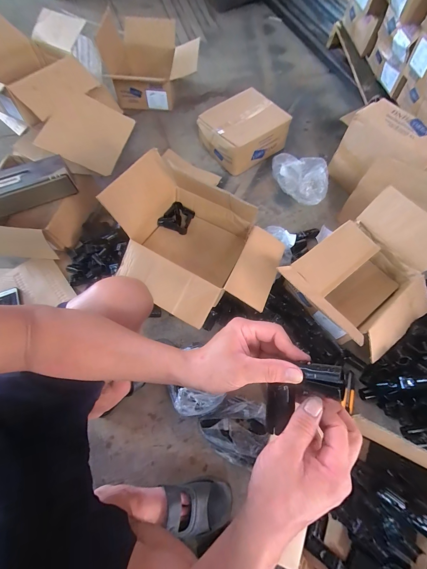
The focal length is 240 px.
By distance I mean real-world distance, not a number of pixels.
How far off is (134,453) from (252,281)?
59.6 cm

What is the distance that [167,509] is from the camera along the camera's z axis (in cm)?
57.5

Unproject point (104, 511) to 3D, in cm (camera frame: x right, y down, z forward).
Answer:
(-19.3, 40.2, 42.6)

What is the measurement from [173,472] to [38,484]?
390mm

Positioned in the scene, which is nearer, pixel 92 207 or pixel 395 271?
pixel 395 271

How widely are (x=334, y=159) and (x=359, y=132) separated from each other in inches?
5.09

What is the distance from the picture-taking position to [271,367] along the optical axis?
258mm

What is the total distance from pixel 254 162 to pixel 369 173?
0.458 meters

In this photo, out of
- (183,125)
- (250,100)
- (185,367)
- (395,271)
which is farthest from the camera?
(183,125)

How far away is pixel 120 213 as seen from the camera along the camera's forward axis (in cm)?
71.7

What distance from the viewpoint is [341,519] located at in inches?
21.91

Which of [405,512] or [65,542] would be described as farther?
[405,512]

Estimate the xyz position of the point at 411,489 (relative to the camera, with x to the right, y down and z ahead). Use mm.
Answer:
(455, 473, 554)

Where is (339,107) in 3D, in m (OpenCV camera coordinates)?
(0.807, -1.133, 1.537)

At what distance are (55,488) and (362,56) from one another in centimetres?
208.5

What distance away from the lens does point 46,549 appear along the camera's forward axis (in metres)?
0.359

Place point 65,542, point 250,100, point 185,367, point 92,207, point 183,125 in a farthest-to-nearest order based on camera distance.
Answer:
point 183,125, point 250,100, point 92,207, point 65,542, point 185,367

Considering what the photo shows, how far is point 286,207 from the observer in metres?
1.019

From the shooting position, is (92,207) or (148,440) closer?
(148,440)

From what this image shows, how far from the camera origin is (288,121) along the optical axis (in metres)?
1.051

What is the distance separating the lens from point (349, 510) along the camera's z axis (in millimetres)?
563

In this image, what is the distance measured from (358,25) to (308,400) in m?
1.895

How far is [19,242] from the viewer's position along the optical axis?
0.911m
